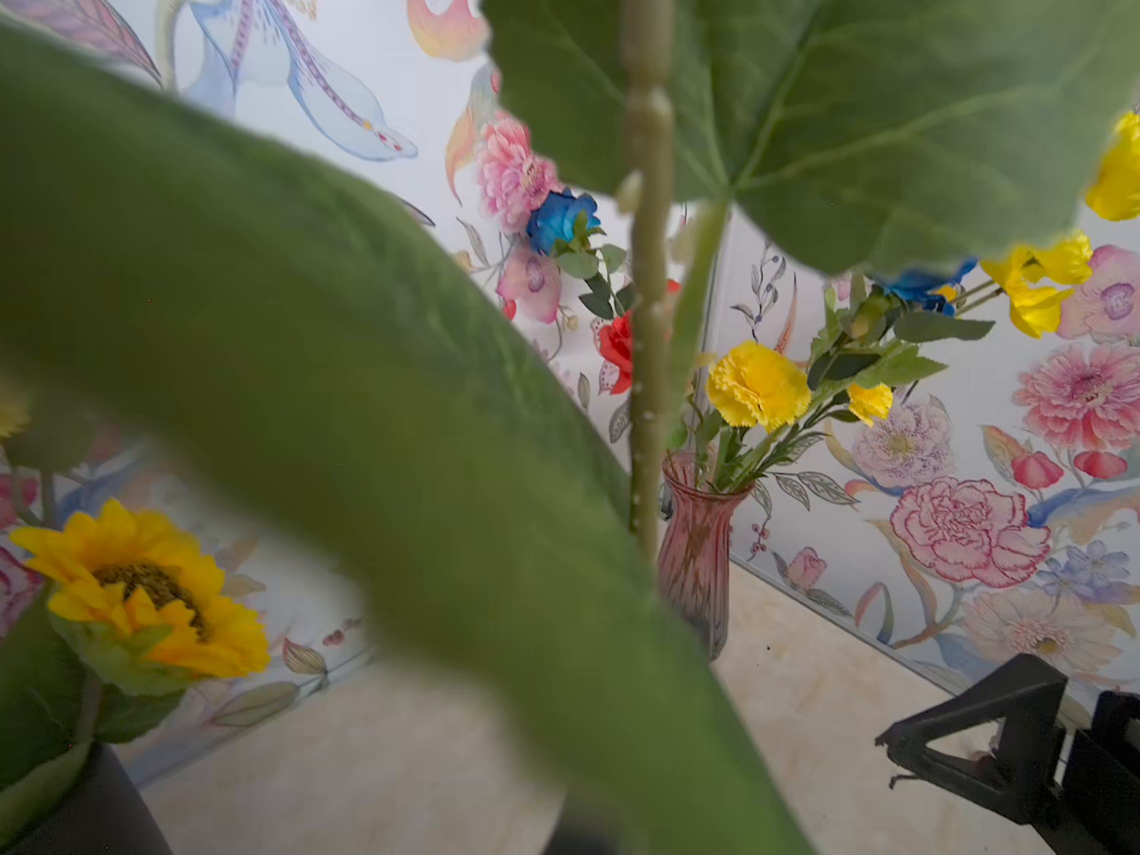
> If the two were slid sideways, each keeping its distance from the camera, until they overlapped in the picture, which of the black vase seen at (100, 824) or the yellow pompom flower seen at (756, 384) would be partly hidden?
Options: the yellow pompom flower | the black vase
the yellow pompom flower
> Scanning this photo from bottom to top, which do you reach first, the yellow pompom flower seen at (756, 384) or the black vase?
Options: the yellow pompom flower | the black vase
the black vase
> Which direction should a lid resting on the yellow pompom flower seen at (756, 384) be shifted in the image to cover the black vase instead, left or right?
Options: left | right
left
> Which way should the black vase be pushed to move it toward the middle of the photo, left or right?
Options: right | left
right
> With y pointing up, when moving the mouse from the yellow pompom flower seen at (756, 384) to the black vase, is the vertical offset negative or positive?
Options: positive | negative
negative
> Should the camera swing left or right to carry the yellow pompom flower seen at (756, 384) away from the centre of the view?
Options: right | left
left
